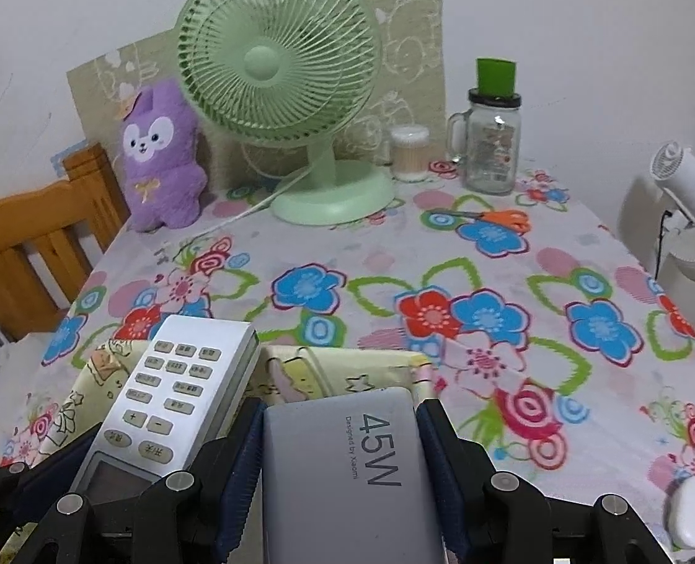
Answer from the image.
**Question:** Point (x=571, y=226) vs the cotton-swab tub at (x=409, y=152): is the first one farther from the camera?
**Answer:** No

**Question:** Let me check the distance from the bin at (x=346, y=368) to the purple plush at (x=160, y=154). No need to be exact.
**Answer:** Approximately 0.44 m

**Question:** What's the distance to the green desk fan at (x=284, y=74) from the camera position? No need to be exact.
**Answer:** Approximately 0.32 m

**Question:** What depth would a depth sensor at the camera report for the bin at (x=346, y=368)? No need to be exact.
**Answer:** Approximately 0.18 m

**Question:** Now determine: the purple plush at (x=160, y=154) or the floral tablecloth at (x=470, y=272), which is farther from the camera?
**Answer:** The purple plush

**Question:** Where along the depth axis is the remote at (x=178, y=402), counting from the camera? No need to be exact.
**Answer:** Approximately 0.12 m

**Question:** Say the depth of point (x=250, y=238). No need to be exact.
**Answer:** Approximately 0.46 m

**Question:** I'm checking: point (x=135, y=509) further than 0.1 m from the camera?
**Answer:** No

